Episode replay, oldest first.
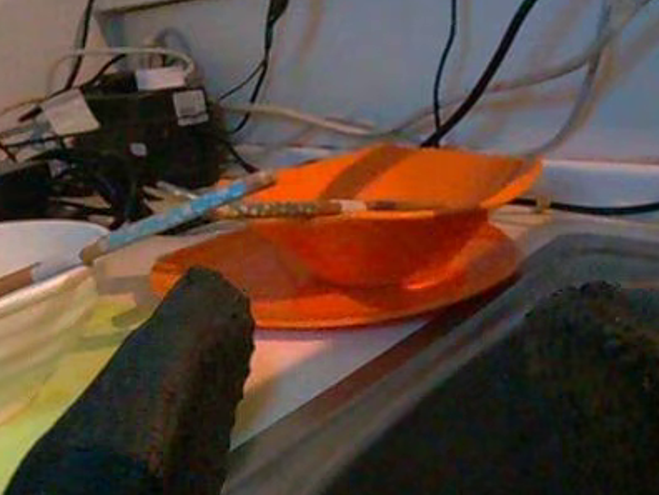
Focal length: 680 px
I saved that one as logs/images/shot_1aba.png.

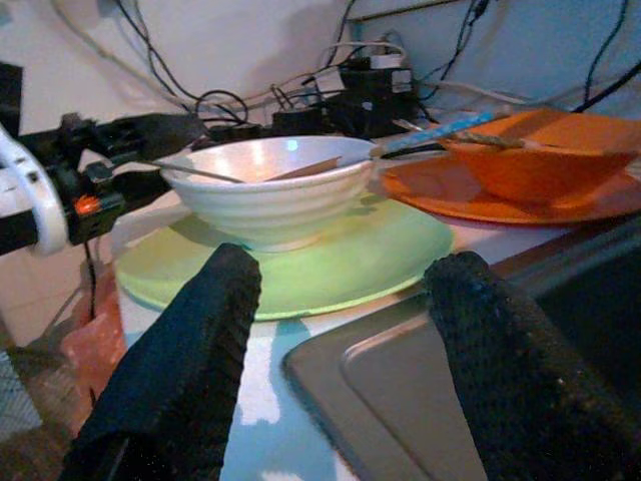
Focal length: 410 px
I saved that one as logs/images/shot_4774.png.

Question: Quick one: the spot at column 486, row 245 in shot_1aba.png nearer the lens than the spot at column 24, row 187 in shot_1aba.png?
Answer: yes

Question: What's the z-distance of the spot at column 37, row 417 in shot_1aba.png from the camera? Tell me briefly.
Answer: Roughly 28.0 cm.

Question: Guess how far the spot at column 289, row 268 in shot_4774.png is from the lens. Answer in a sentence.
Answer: It's 27.1 cm away.

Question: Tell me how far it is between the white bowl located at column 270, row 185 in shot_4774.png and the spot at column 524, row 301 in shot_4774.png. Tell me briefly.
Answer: About 17.2 cm, straight-line.

